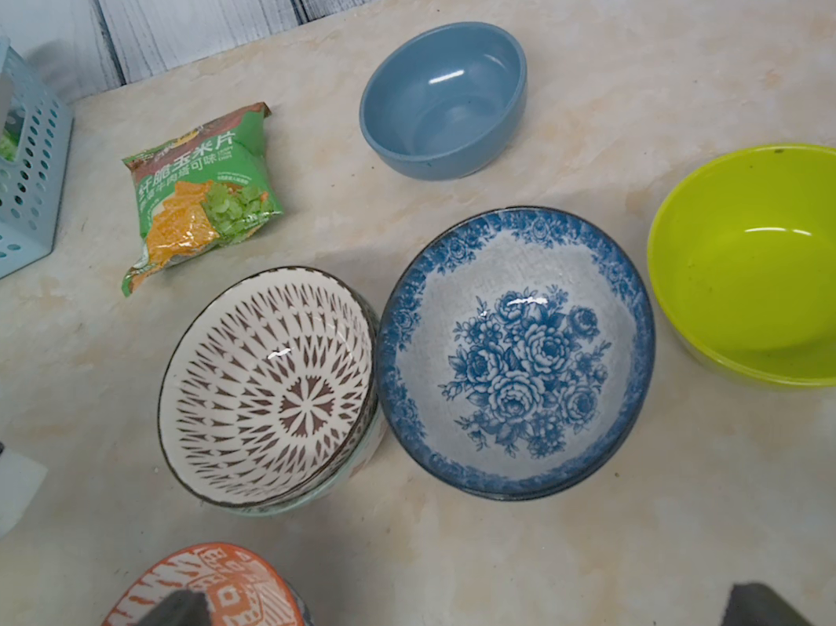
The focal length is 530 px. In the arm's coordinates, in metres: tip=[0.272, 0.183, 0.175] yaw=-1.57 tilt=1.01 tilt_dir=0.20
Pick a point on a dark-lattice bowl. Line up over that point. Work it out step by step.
Dark-lattice bowl: pixel (275, 383)
Going straight down, the gripper lands at: (575, 601)
Error right in the picture ≈ -0.148 m
Error up in the picture ≈ 0.096 m
Picture right, in the arm's axes = (cos(yaw), sin(yaw)) = (cos(-1.57), sin(-1.57)) = (0.001, -1.000)
Picture up, in the arm's axes = (-sin(yaw), cos(yaw)) = (1.000, 0.001)
Move = error right * picture right + error up * picture up = -0.148 * (0.001, -1.000) + 0.096 * (1.000, 0.001) = (0.096, 0.148) m
Goal = tip + move = (0.272, 0.183) + (0.096, 0.148) = (0.368, 0.331) m
Distance to move = sqrt(0.096^2 + 0.148^2) = 0.176 m
Lined up already (within 0.02 m)? 0.176 >= 0.02, so no
